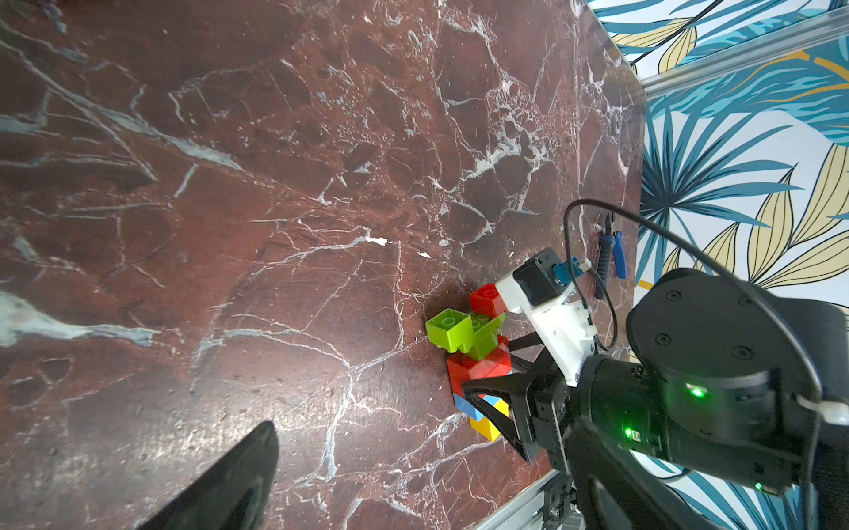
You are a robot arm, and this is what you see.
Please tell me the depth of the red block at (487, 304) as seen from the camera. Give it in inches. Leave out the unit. 12.1
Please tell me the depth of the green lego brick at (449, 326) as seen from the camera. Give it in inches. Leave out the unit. 10.7
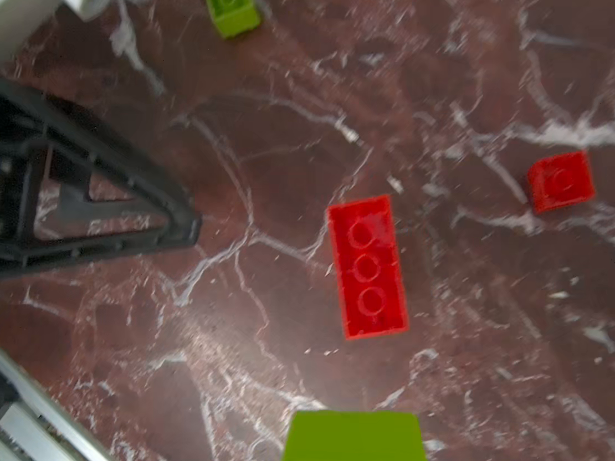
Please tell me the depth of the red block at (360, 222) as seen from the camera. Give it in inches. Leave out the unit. 7.4
